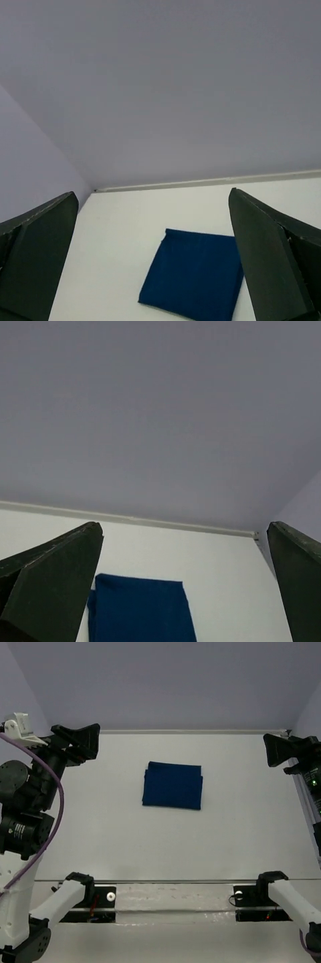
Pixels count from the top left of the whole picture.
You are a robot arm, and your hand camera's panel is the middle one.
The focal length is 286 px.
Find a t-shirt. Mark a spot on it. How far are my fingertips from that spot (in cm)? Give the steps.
Where the fingertips would meet: pixel (184, 527), depth ≈ 14.9 cm
T-shirt: pixel (142, 623), depth ≈ 63.1 cm
Forward = object depth − fingertip depth = 63.1 − 14.9 = 48.2 cm
Right of the fingertips ≈ -11.1 cm
Down from the fingertips ≈ 26.7 cm
Total distance = √(forward² + right² + down²) = √(48.2² + (-11.1)² + 26.7²) = 56.2 cm
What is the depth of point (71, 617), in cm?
11.2
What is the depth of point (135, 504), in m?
0.848
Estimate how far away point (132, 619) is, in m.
0.625
